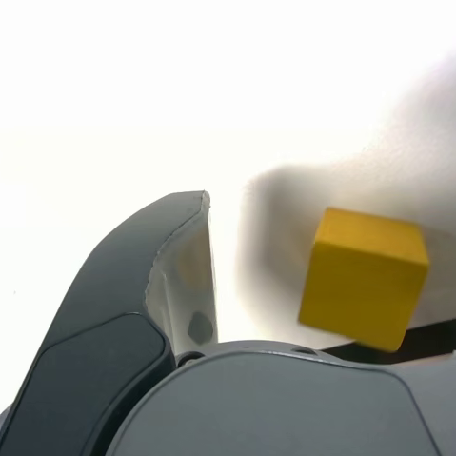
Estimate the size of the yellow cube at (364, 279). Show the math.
Physical span ≈ 5.3 cm
Edge pixels: (350, 337), (380, 217)
Apparent span = √((380 − 350)² + (337 − 217)²) = 124 px
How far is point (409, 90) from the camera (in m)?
0.14
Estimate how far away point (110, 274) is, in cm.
8.4
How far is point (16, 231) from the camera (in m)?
0.27
